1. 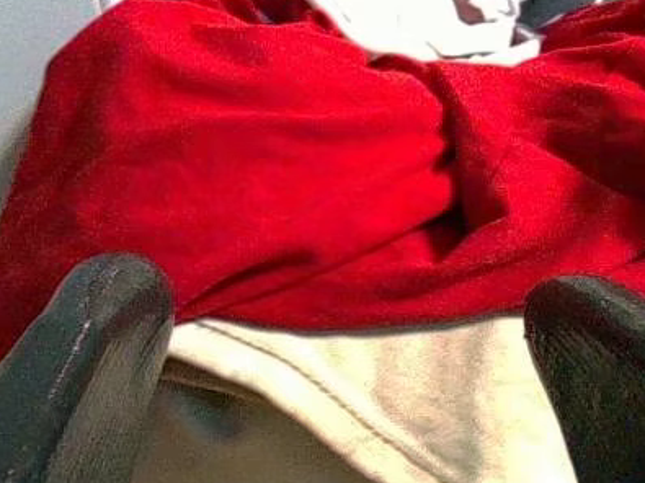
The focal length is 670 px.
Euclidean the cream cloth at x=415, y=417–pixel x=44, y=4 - 207 mm
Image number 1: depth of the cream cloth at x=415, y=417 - 205 mm
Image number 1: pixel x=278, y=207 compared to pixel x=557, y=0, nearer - pixel x=278, y=207
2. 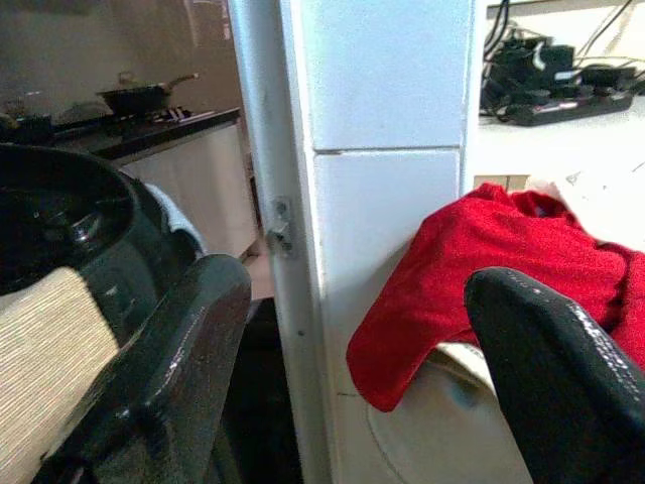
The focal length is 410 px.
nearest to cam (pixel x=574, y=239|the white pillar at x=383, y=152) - pixel x=574, y=239
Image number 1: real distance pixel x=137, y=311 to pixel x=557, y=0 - 368 mm
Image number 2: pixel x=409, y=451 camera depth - 327 mm
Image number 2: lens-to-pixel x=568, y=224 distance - 336 mm
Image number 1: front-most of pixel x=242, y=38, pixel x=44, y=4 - pixel x=242, y=38
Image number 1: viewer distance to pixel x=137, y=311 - 87 mm
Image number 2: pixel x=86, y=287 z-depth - 230 mm
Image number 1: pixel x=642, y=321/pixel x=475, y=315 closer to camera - pixel x=642, y=321
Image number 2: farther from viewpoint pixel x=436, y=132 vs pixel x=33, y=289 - pixel x=436, y=132
